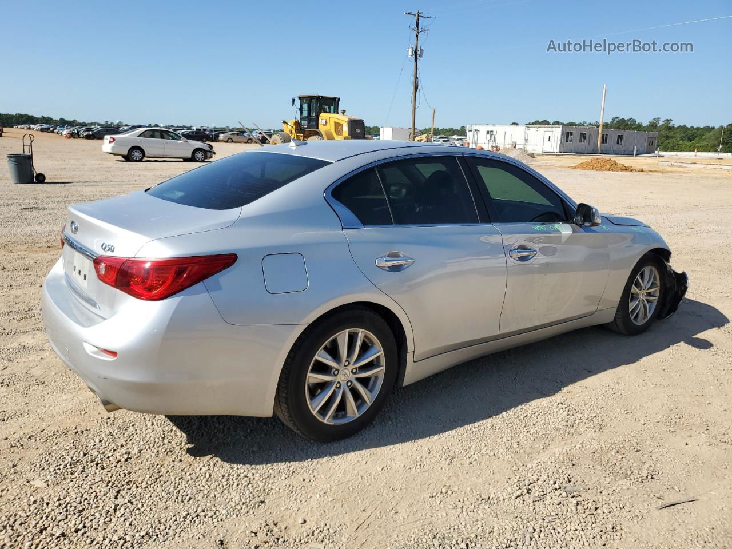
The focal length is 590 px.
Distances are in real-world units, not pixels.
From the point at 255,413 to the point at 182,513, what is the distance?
1.88 ft

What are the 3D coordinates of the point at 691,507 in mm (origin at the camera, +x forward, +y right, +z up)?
(2881, 1590, -1138)

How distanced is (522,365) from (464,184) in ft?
4.96

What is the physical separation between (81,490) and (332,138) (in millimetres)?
33396

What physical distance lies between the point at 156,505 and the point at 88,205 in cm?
179

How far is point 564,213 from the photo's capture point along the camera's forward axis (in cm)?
450

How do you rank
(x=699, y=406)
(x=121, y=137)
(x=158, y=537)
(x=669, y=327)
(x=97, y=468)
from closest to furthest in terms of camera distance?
(x=158, y=537) < (x=97, y=468) < (x=699, y=406) < (x=669, y=327) < (x=121, y=137)

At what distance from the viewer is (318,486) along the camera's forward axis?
2949 mm

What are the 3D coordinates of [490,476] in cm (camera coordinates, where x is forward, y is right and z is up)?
(308, 65, -105)

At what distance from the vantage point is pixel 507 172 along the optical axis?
14.3ft

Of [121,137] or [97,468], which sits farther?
[121,137]

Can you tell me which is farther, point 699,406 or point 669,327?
point 669,327

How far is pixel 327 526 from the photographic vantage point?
2.66 m

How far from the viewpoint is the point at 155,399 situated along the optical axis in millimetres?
2768

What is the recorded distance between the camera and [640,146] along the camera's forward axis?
7562 cm

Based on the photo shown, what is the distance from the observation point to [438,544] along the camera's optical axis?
8.39ft

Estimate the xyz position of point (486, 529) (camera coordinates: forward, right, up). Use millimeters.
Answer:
(2670, 545, -1153)

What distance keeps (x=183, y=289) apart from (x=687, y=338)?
4.47 metres

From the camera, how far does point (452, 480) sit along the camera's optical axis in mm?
3027

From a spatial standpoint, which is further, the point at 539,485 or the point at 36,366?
the point at 36,366

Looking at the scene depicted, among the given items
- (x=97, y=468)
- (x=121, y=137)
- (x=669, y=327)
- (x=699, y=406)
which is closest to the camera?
(x=97, y=468)

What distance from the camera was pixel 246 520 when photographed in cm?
267

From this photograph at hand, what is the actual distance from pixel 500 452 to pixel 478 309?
91 centimetres
